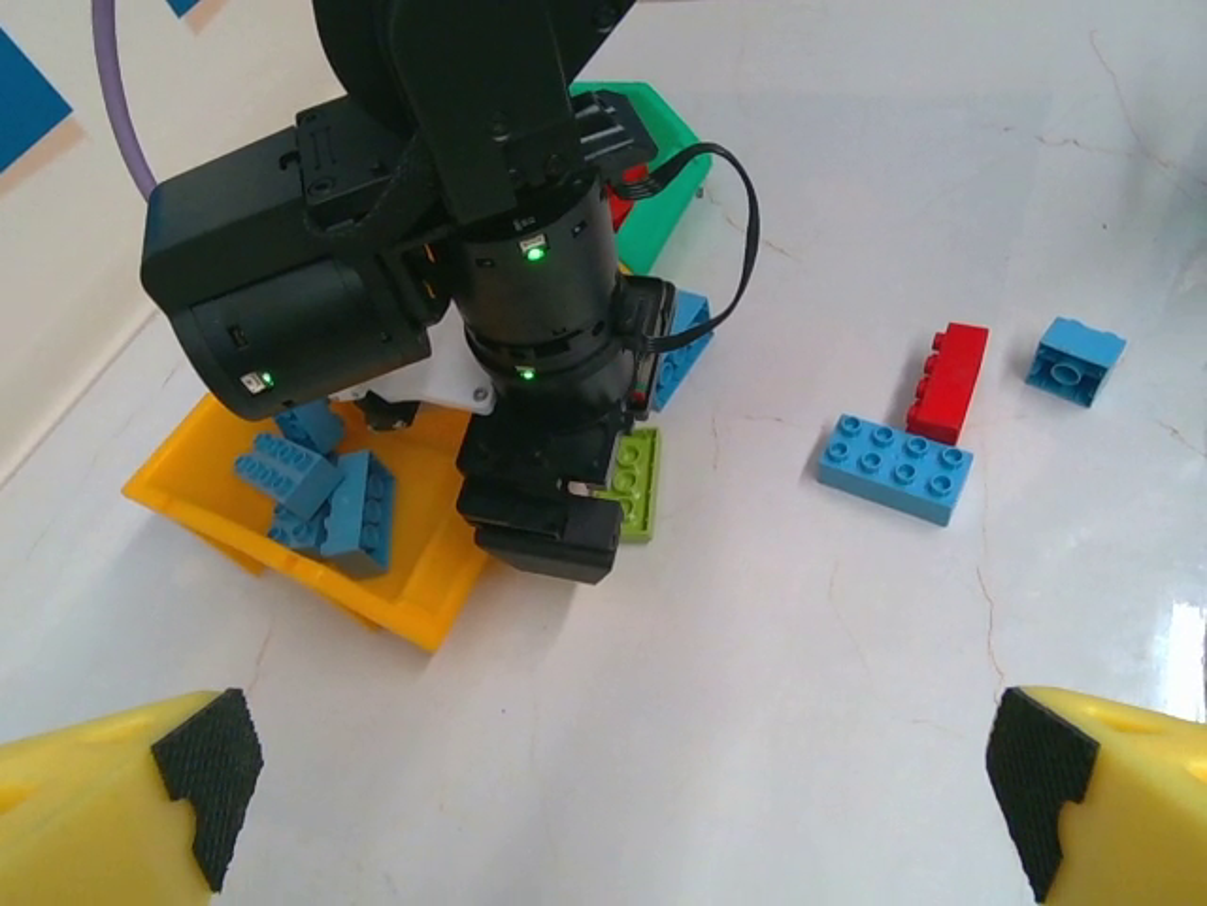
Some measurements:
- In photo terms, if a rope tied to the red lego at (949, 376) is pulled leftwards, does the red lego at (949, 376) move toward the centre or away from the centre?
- Toward the centre
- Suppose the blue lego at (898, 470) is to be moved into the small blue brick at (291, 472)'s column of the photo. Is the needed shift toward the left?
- Yes
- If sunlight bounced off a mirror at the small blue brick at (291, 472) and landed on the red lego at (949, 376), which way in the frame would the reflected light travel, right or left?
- Right
